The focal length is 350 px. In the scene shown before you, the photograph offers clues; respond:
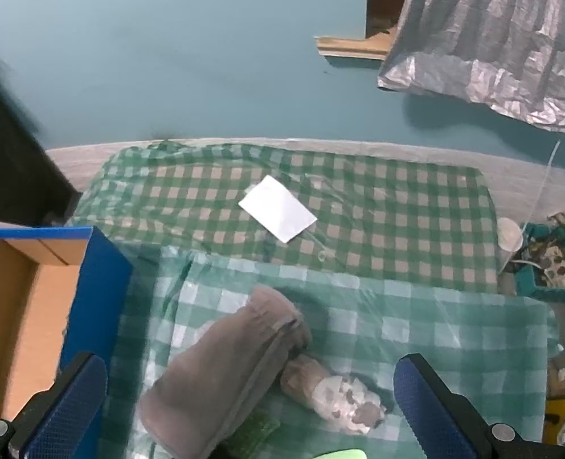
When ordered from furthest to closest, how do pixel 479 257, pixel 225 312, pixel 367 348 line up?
pixel 479 257 > pixel 225 312 > pixel 367 348

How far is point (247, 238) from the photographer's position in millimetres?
878

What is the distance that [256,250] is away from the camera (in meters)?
0.850

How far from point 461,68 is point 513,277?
0.879 m

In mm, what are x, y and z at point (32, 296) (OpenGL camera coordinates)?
(-407, -104, -462)

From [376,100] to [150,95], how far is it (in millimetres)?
600

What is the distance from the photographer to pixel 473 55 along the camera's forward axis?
60.9cm

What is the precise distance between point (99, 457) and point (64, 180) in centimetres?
122.8

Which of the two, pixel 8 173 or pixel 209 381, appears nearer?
pixel 209 381

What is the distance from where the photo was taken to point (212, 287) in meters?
0.454

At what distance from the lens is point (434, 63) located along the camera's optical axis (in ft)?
2.080

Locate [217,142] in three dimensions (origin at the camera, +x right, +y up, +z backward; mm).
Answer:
(-191, 264, -1019)

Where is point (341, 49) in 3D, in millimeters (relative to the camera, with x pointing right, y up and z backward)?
(132, 386, -678)

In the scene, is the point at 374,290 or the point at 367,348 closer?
the point at 367,348

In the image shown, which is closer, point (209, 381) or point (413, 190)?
point (209, 381)

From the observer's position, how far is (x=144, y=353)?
1.344 ft

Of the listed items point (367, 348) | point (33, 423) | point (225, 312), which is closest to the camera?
point (33, 423)

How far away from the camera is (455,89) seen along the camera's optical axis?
0.658m

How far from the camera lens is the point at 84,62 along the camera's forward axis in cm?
76.8

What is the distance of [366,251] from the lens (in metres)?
0.843

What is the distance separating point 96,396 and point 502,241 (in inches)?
45.05

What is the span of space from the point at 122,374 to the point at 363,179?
763 millimetres

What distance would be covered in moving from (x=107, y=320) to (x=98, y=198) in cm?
71.1
